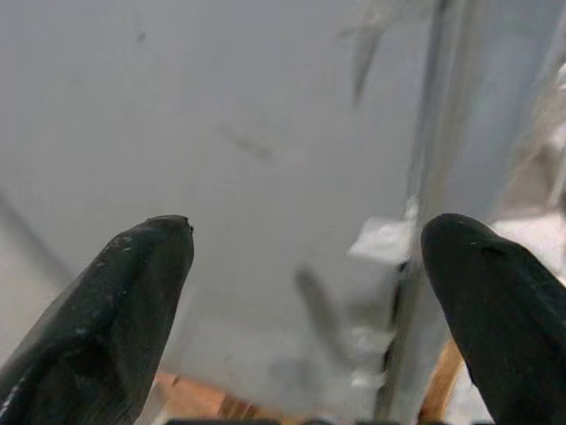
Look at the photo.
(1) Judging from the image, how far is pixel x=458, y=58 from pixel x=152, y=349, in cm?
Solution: It comes to 14.4 centimeters.
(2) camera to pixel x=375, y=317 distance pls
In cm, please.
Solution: It's about 29.2 centimeters away.
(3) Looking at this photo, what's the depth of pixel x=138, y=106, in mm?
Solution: It's roughly 213 millimeters from the lens.
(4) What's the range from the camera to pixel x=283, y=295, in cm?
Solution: I'd estimate 31.3 centimeters.
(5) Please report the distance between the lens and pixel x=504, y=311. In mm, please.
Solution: I'd estimate 68 millimeters.
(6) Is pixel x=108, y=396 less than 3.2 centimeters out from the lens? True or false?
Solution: False.
